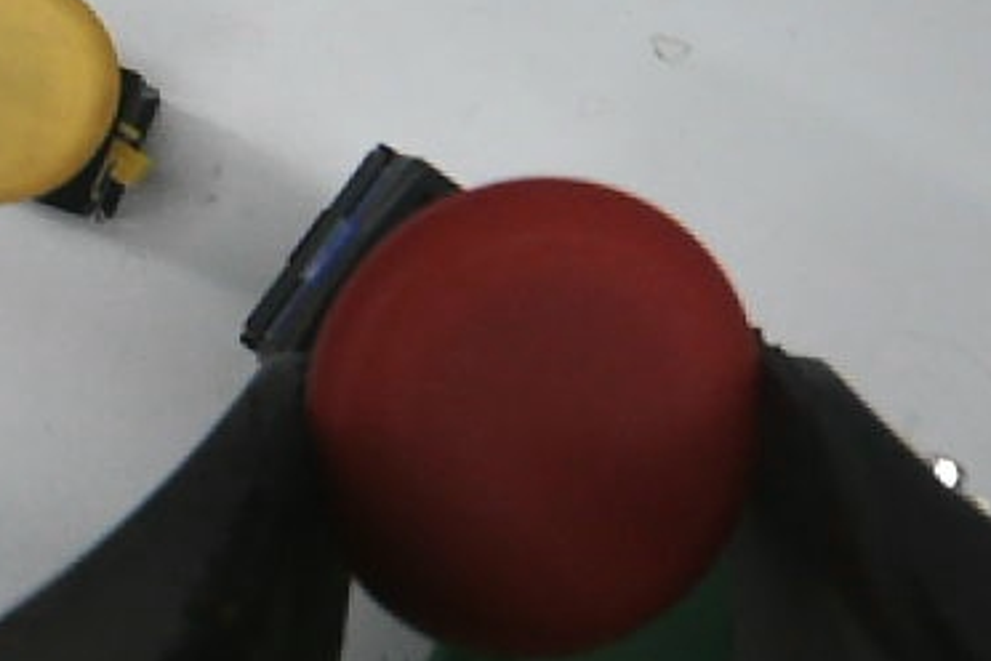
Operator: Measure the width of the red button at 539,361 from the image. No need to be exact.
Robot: About 4 cm across.
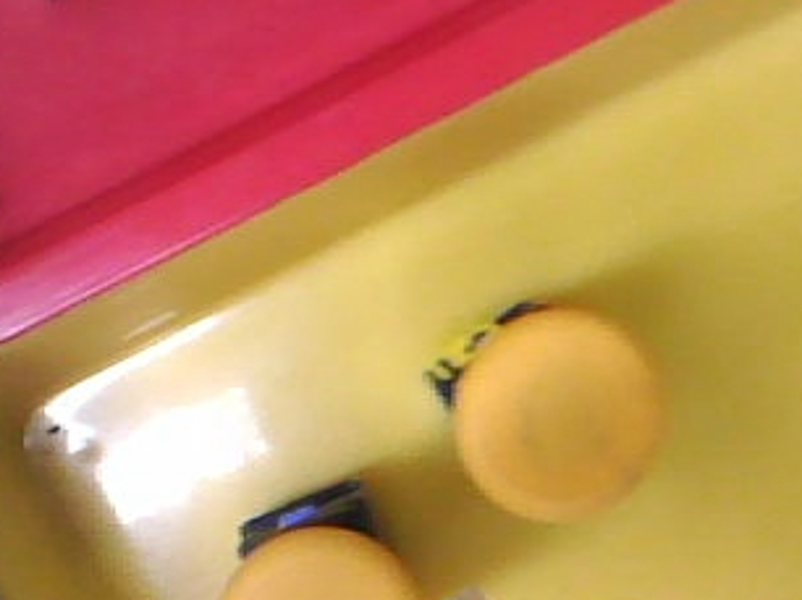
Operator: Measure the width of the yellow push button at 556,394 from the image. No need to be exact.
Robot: About 4 cm across.
